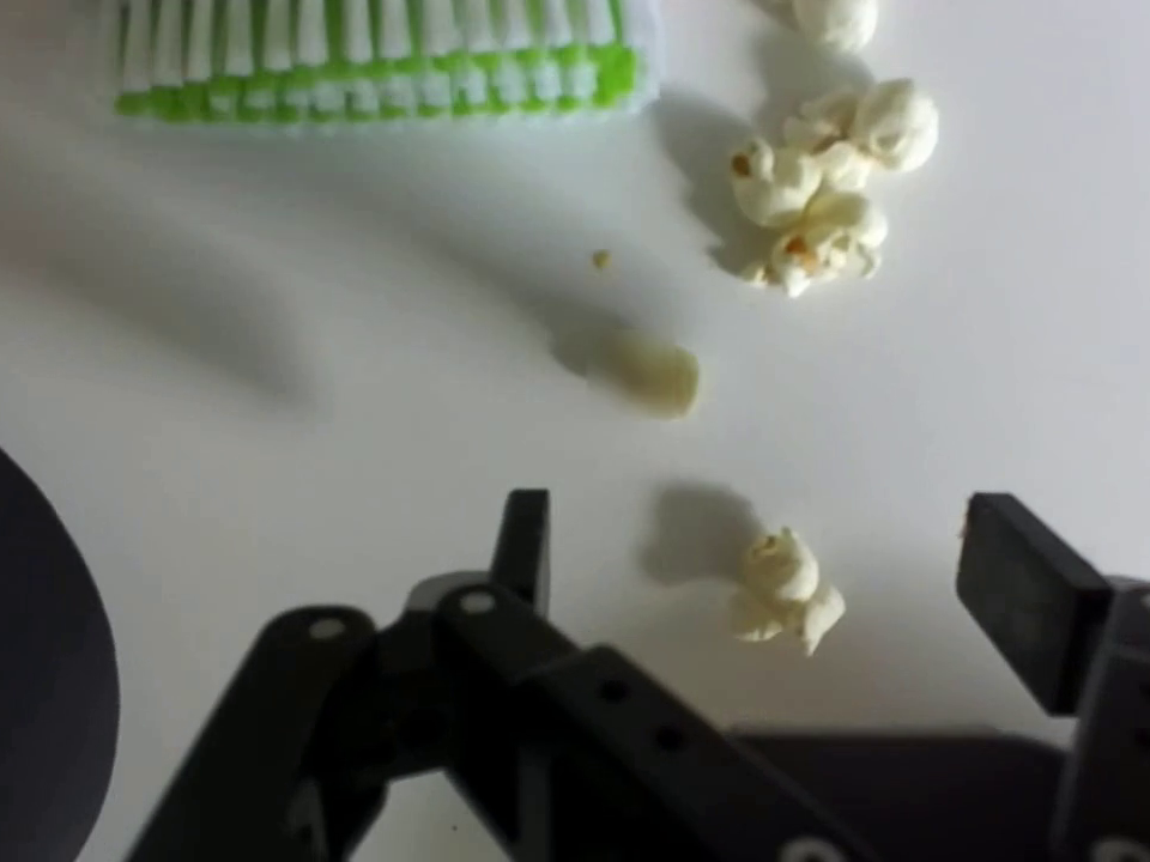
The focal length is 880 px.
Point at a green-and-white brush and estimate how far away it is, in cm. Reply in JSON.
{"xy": [330, 64], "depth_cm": 14.3}
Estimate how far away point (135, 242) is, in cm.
17.9
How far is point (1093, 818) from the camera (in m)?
0.073
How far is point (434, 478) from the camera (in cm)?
18.9
